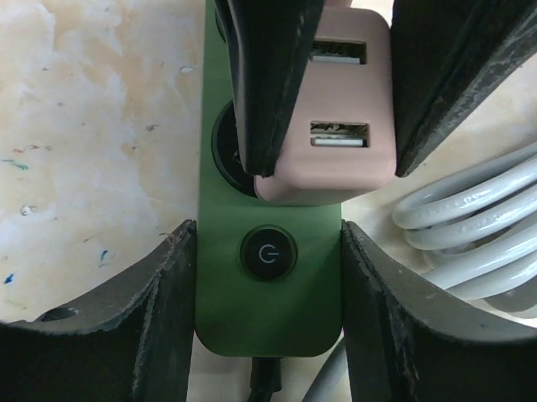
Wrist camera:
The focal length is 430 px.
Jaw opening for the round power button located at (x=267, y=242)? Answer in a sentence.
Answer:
The width of the round power button located at (x=267, y=242) is 1.6 cm.
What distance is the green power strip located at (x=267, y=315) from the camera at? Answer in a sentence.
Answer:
In this image, the depth of the green power strip located at (x=267, y=315) is roughly 12.7 cm.
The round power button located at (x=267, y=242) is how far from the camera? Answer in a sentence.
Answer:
The estimated depth of the round power button located at (x=267, y=242) from the camera is 13.0 cm.
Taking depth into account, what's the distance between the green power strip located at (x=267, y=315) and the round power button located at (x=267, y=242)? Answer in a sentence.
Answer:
The estimated distance from the round power button located at (x=267, y=242) to the green power strip located at (x=267, y=315) is 2.1 cm.
